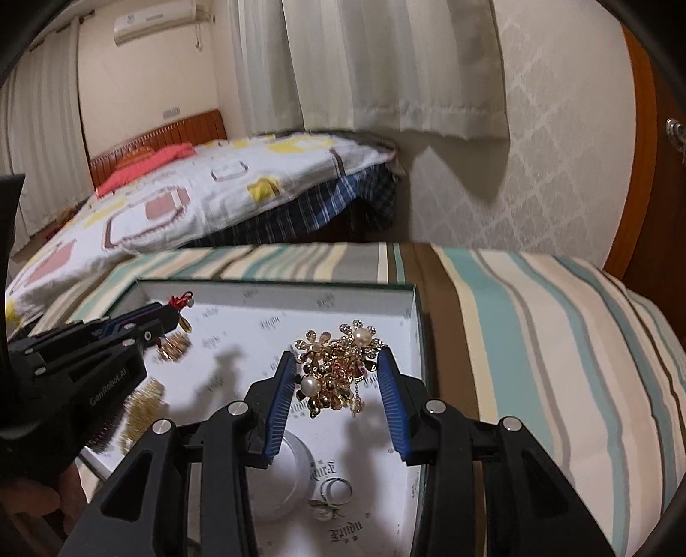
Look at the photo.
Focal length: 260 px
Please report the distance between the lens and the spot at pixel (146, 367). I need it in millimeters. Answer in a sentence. Relative to the camera, the spot at pixel (146, 367) sits at a depth of 200 millimeters.
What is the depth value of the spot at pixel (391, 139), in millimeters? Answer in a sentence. The spot at pixel (391, 139) lies at roughly 761 millimeters from the camera.
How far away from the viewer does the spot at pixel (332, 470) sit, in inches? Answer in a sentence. The spot at pixel (332, 470) has a depth from the camera of 5.2 inches.
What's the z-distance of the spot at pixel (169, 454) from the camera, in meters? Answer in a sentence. The spot at pixel (169, 454) has a depth from the camera of 0.050 meters.
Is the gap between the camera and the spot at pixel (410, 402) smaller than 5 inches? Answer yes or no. yes
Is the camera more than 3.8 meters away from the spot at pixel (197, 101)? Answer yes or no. no
